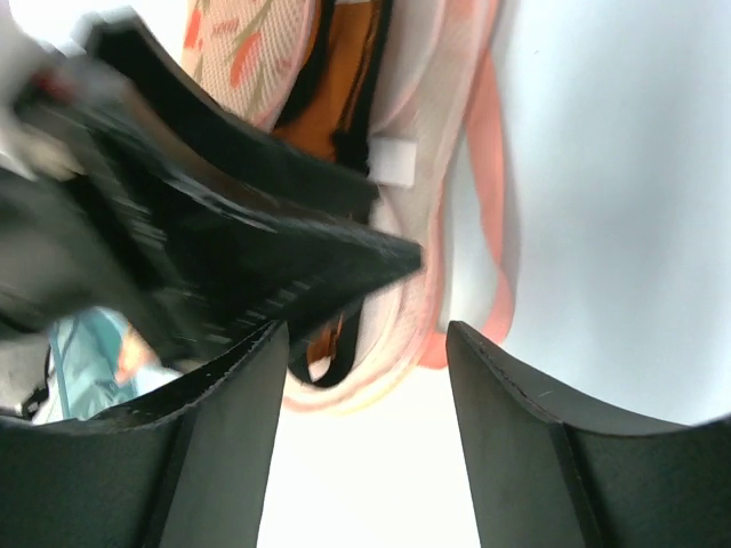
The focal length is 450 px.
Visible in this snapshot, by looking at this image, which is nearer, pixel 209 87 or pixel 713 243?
pixel 713 243

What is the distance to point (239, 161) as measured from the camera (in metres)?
0.180

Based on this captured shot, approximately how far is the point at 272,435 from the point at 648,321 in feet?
0.501

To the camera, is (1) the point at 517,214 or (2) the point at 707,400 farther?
(1) the point at 517,214

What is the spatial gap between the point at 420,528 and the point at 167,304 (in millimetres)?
211

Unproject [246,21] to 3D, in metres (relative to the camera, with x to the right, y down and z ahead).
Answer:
(-0.067, -0.138, 0.237)

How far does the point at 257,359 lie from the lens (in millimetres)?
110

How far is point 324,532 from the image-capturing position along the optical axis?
0.320 meters

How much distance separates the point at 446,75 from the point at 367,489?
0.248 metres

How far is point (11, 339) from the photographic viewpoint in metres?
0.146

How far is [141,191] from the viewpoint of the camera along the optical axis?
115mm

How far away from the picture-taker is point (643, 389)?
18.3cm

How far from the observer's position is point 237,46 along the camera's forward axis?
24.1cm

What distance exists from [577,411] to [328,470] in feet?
0.883

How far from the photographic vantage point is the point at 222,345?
0.147 m

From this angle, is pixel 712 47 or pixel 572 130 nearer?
pixel 712 47

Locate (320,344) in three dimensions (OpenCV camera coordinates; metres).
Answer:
(-0.029, 0.038, 0.257)

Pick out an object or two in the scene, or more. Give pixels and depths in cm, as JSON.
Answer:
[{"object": "bag", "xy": [246, 46], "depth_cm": 23.6}, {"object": "bra", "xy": [343, 80], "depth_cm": 22.2}]
